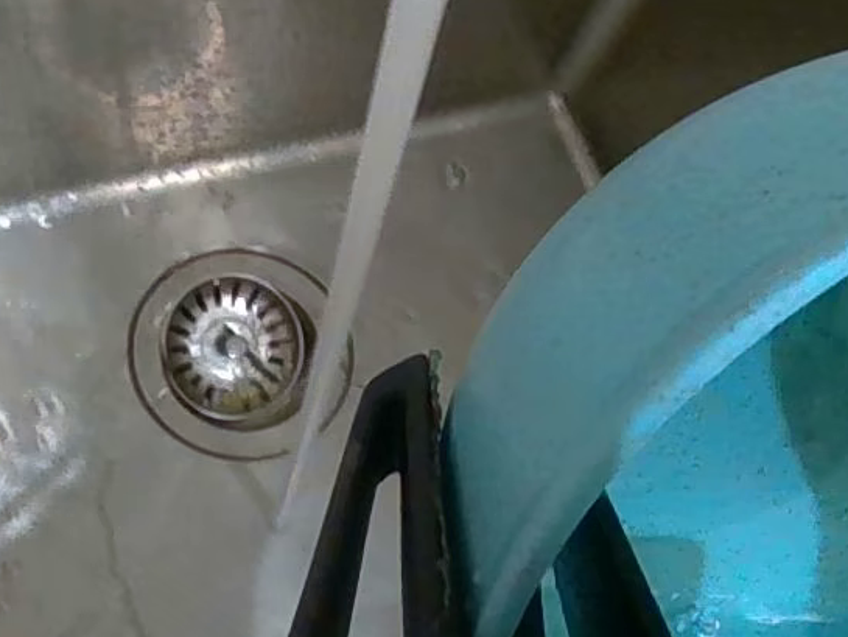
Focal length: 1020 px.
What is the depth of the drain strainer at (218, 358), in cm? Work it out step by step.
True span ≈ 10.9 cm
Opposite edges: (200, 449), (240, 251)
Span in the image = sqrt((240 - 200)^2 + (449 - 251)^2) = 202 px
Depth = focal length * true span / span in the image = 1020 * 10.9 / 202 = 55.0 cm
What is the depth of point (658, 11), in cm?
48.9
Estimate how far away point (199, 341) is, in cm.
52.1
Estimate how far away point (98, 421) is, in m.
0.501
